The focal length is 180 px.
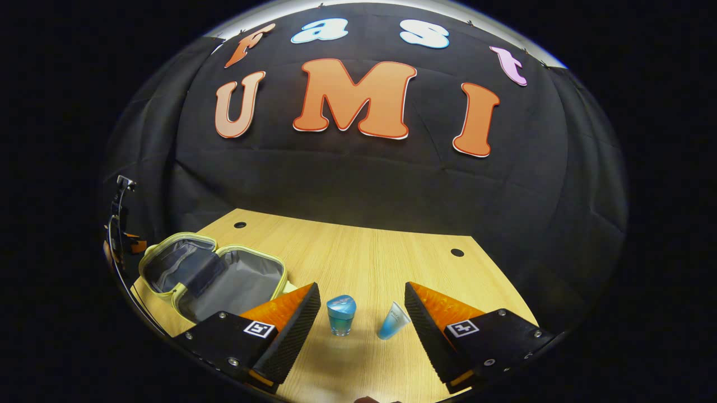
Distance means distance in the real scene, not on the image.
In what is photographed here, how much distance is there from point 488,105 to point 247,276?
89.5 cm

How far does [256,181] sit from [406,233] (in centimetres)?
61.7

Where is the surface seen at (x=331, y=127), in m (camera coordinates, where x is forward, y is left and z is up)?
(0.479, 0.086, 0.267)

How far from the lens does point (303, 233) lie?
593mm

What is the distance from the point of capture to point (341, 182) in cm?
57.5

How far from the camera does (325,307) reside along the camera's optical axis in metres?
0.327

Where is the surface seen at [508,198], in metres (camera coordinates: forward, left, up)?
(0.528, -0.576, 0.039)

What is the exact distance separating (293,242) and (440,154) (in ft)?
1.814

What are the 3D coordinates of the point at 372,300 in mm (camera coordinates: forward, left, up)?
(358, -25, -241)

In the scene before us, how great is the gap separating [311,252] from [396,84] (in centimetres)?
61.4

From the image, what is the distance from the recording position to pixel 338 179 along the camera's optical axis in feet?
1.871

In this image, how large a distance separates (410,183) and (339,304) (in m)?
0.456

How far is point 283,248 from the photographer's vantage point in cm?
49.8

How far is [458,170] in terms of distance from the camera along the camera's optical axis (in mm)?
508

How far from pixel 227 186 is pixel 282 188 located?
0.284 meters

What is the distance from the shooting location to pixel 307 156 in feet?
1.754

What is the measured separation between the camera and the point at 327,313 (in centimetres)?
30.9

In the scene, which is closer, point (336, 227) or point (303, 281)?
point (303, 281)

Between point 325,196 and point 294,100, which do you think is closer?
point 294,100

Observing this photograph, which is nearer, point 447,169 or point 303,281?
point 303,281

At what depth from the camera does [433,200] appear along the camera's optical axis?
0.579 metres
